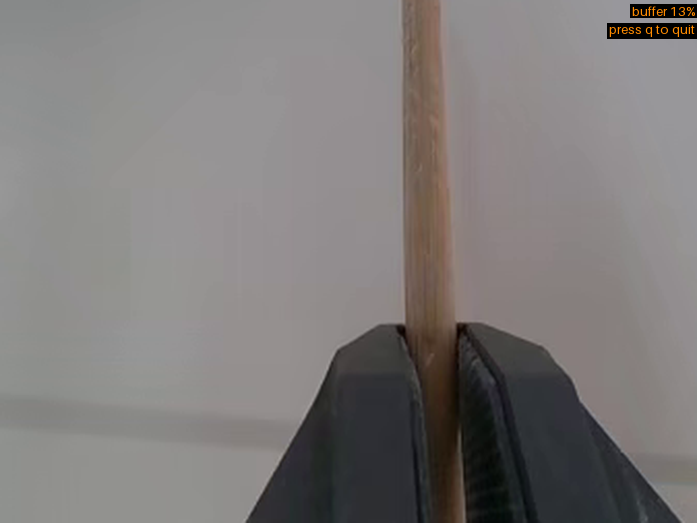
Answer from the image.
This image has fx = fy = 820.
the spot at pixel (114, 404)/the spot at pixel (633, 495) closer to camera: the spot at pixel (633, 495)
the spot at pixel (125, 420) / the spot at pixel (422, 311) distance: 8.4 cm
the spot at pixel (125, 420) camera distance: 16.0 cm
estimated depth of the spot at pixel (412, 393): 7.6 cm
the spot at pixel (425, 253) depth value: 11.0 cm
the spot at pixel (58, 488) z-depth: 15.3 cm
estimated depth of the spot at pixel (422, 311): 9.9 cm
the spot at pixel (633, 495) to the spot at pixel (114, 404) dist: 11.7 cm
